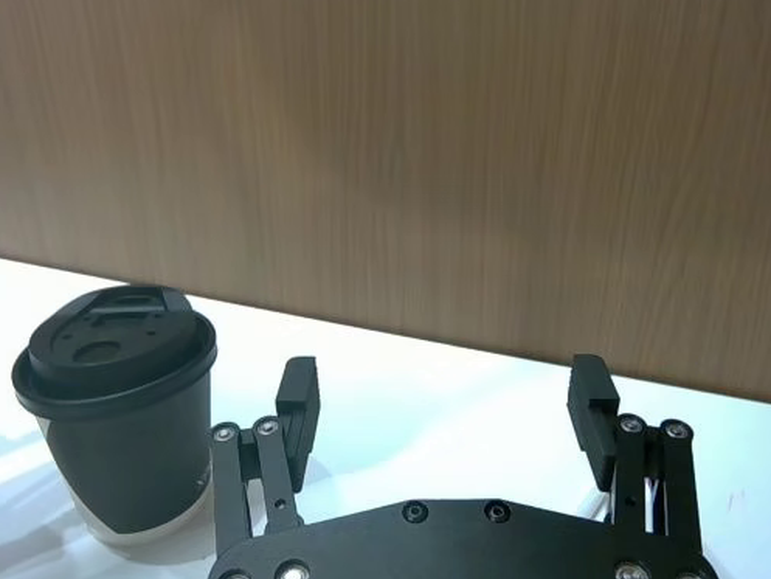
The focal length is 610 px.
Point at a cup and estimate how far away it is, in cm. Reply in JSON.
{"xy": [117, 409], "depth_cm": 25.1}
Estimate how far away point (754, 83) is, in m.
0.343
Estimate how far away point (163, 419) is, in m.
0.267
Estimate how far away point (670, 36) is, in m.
0.349
